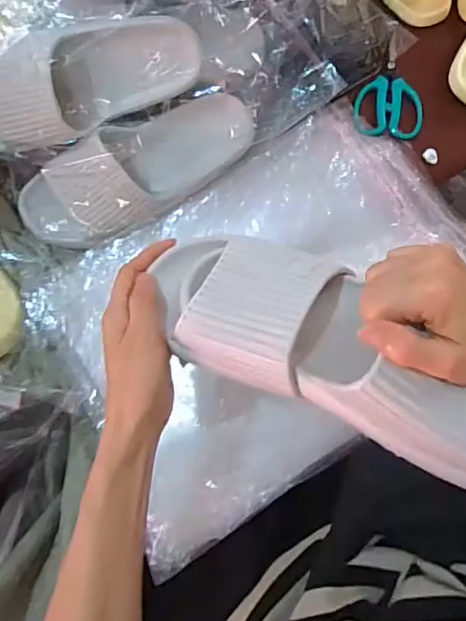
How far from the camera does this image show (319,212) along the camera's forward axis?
1.883 ft

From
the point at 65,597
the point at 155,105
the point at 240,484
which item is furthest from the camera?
the point at 155,105

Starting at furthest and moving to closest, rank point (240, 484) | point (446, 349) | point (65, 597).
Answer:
1. point (240, 484)
2. point (65, 597)
3. point (446, 349)

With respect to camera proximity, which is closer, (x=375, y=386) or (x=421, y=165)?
(x=375, y=386)

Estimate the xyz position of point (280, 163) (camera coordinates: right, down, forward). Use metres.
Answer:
(0.055, -0.171, 0.572)

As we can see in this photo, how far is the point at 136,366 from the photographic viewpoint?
39.4 centimetres

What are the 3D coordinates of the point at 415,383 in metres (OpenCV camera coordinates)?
(0.110, 0.042, 0.306)

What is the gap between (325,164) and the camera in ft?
1.86

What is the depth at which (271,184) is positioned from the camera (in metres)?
0.57

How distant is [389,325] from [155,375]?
18.2 cm

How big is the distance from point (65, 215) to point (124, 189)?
2.80 inches

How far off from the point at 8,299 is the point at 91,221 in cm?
11.3

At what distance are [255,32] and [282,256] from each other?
1.042 ft

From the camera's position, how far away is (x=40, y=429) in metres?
0.56

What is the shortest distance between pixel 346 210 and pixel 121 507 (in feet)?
1.20

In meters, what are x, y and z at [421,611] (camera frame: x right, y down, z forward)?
(0.127, 0.194, 0.363)

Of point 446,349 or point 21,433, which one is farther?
point 21,433

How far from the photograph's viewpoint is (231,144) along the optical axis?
584 millimetres

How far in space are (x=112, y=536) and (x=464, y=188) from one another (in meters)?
0.84

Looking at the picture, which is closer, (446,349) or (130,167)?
(446,349)

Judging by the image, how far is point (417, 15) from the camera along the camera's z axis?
2.001 ft

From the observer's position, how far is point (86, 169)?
21.57 inches

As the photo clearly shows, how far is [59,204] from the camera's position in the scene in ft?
1.87
